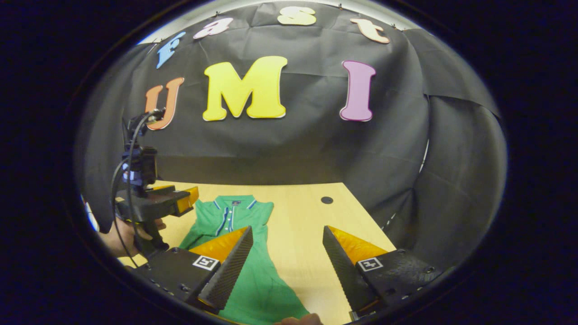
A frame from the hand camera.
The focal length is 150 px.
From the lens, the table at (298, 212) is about 50 centimetres away.
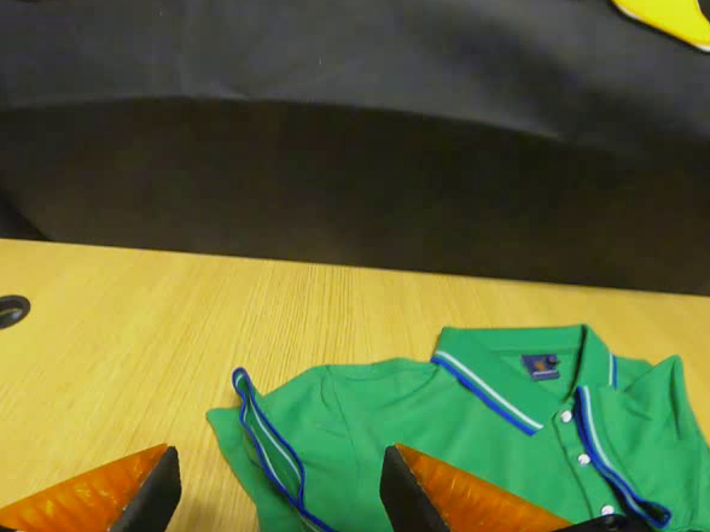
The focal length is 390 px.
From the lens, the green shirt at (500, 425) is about 22 centimetres away.
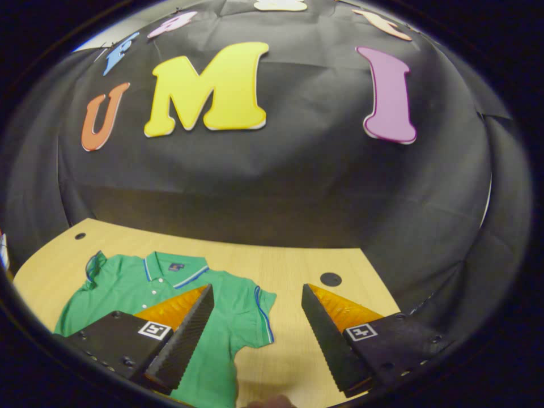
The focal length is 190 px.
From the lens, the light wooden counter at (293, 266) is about 42 centimetres away.
